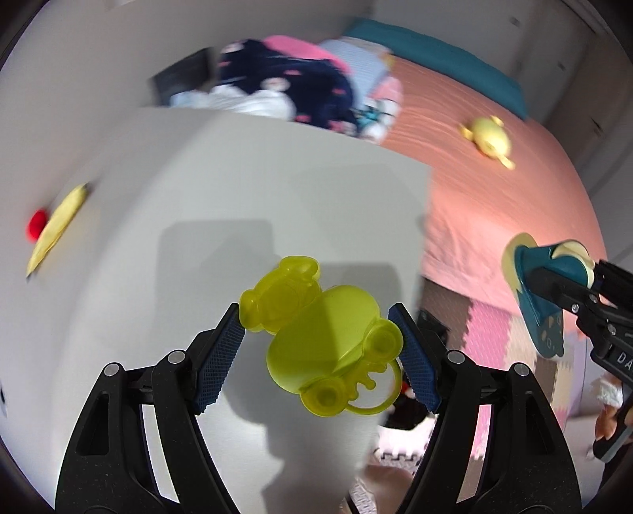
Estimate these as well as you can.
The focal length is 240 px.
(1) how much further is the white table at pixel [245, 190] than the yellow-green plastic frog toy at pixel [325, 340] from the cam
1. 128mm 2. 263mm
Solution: 1.
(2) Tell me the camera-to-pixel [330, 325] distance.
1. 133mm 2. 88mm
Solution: 2.
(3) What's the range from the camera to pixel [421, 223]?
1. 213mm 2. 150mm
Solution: 1.
